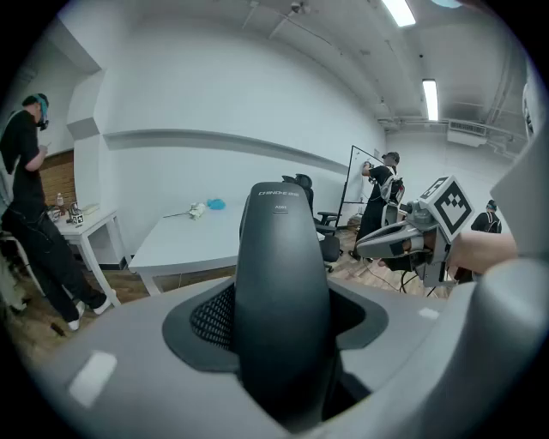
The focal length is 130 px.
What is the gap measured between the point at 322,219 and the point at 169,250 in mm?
1486

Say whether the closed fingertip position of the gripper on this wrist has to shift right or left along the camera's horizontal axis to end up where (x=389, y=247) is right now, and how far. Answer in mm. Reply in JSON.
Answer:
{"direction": "right", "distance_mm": 164}

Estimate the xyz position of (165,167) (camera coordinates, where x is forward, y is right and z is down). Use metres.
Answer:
(1.030, -1.120, -0.512)

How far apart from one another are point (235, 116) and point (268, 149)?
567 mm

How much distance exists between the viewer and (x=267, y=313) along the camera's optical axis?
68mm

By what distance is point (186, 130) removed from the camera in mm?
959

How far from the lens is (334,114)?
168.2 centimetres

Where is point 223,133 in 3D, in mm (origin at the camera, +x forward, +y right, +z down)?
(1116, -533, -855)

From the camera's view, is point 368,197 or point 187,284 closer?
point 187,284

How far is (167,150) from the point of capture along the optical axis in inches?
38.99

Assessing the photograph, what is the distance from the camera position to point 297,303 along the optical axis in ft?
0.232

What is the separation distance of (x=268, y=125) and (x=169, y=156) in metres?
1.118

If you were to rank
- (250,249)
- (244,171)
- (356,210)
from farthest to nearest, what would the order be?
(356,210) > (244,171) > (250,249)

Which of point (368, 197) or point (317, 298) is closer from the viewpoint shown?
point (317, 298)

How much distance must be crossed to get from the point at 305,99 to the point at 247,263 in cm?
217.9

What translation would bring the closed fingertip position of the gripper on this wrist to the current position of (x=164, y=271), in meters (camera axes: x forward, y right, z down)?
(0.277, -0.440, 0.153)

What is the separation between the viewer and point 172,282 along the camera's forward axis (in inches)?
39.98

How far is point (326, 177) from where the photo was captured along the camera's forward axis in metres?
2.150

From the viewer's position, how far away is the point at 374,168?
1.405m

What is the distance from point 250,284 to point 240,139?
5.304 ft

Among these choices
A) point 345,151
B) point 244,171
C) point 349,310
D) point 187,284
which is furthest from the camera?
point 345,151

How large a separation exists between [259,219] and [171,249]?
590 millimetres

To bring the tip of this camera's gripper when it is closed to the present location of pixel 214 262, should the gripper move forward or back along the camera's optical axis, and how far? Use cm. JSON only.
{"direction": "forward", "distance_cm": 37.3}

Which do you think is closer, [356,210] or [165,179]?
[165,179]

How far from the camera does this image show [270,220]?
103 millimetres

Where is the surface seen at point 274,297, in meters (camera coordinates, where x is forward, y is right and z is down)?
(0.072, -0.001, 0.049)

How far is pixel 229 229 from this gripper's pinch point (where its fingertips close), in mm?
699
